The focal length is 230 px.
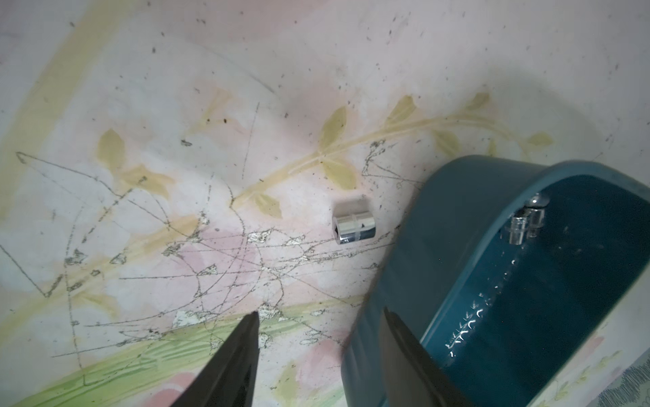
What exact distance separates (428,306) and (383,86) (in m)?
0.12

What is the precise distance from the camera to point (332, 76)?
126 millimetres

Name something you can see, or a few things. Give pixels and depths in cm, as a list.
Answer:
- mat [141, 105]: 11.0 cm
- stray socket [352, 226]: 16.5 cm

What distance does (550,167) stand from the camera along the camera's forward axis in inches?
3.98

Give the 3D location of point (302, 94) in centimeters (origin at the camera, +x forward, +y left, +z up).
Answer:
(12.5, 1.0, 5.3)

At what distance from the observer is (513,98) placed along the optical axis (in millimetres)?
160

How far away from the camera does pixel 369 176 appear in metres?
0.15

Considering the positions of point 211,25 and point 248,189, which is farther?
point 248,189

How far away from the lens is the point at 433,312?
0.12m

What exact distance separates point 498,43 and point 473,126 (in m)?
0.05

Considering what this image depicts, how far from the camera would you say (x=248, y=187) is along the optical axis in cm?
13.7

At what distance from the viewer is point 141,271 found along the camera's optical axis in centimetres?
13.9

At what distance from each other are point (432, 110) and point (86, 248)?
21.9 cm

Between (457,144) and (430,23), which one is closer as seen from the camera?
(430,23)

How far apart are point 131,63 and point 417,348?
0.16 m

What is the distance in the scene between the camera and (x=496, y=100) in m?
0.16

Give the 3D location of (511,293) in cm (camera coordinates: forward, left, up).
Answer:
(22.1, -18.5, -8.7)

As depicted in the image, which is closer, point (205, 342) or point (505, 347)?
point (205, 342)
